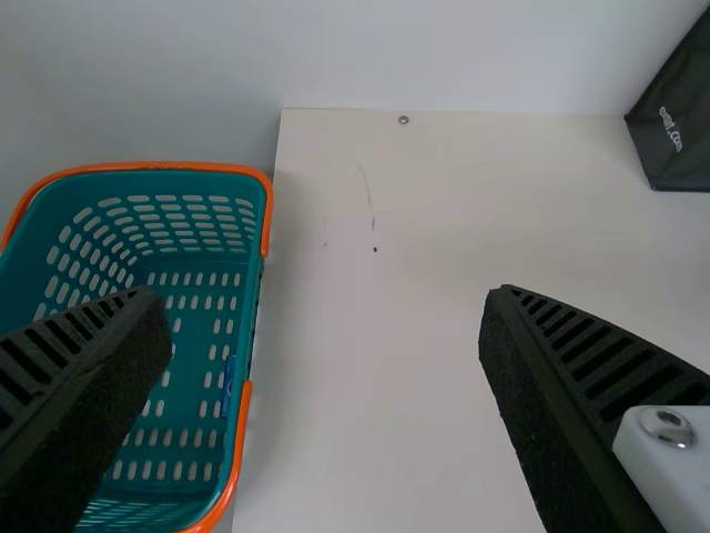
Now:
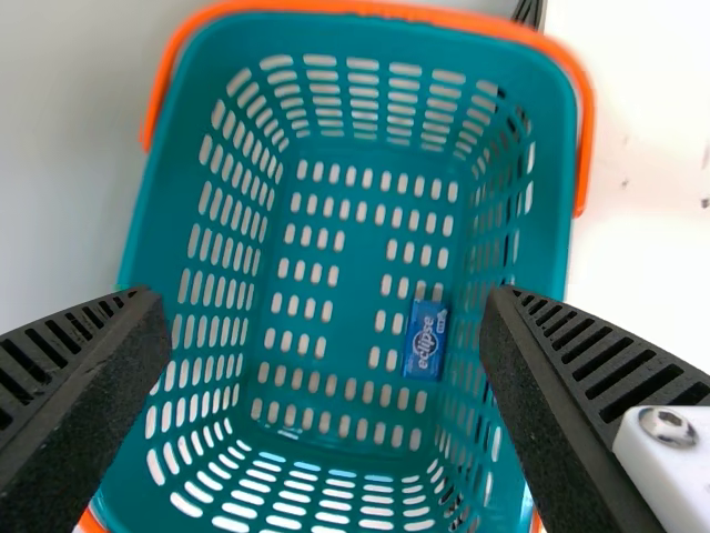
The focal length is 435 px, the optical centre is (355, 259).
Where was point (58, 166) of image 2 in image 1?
out of view
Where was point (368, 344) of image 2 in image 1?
[198, 400]
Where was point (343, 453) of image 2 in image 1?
[176, 494]
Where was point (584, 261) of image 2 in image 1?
[307, 294]
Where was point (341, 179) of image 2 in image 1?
[179, 281]
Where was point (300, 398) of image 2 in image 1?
[140, 453]
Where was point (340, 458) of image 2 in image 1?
[170, 497]
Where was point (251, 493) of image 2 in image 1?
hidden
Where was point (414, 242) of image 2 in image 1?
[234, 319]
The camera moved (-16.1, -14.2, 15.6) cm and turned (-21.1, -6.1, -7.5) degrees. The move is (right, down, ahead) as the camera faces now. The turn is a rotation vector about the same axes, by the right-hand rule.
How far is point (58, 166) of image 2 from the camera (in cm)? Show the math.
In image 1: out of view, so can't triangulate
Estimated depth ≈ 42.6 cm
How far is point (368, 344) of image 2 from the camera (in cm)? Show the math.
In image 1: (198, 400)
Lens distortion: small
With the camera's turn undone = (198, 400) rotated by (21.1, 6.1, 7.5) degrees = (248, 217)
Disparity in y = 217 - 344 = -127 px
Pixels from centre = 217 - 259 = -42 px
Depth = (focal length * move down - pixels from centre * move ahead) / disparity = (435 * (-14.2) - (-42) * 15.6) / (-127) = (-6177 - (-655.2)) / (-127) = -5521.8 / (-127) = 43.5 cm
